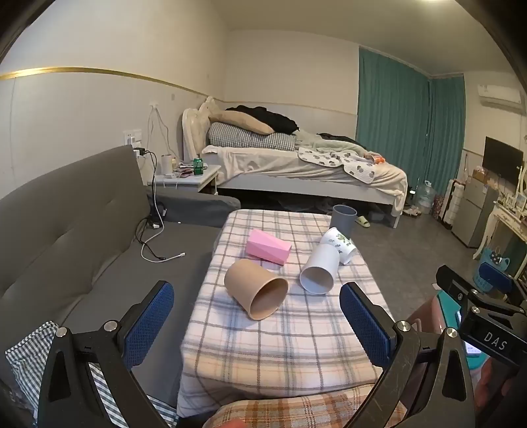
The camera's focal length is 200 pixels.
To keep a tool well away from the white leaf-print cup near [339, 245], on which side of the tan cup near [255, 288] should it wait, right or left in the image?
left
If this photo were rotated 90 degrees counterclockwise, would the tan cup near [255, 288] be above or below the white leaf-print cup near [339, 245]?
below
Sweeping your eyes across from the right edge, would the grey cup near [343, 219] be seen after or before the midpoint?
before
